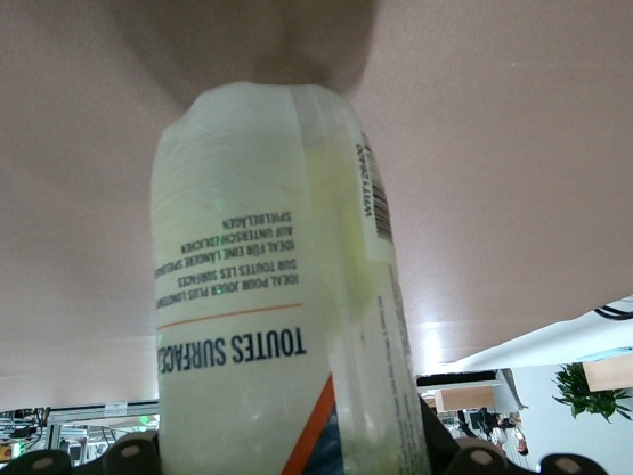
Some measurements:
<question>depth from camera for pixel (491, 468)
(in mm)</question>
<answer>Roughly 101 mm.</answer>
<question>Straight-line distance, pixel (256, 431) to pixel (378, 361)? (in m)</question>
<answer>Approximately 0.032 m.</answer>
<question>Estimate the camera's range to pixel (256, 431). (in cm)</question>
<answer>Close to 9.5 cm.</answer>
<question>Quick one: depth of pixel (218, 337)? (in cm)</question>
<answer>Pixel (218, 337) sits about 10.2 cm away.</answer>
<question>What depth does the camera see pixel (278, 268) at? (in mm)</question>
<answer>I'd estimate 104 mm.</answer>
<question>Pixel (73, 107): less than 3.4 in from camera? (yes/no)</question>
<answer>no</answer>
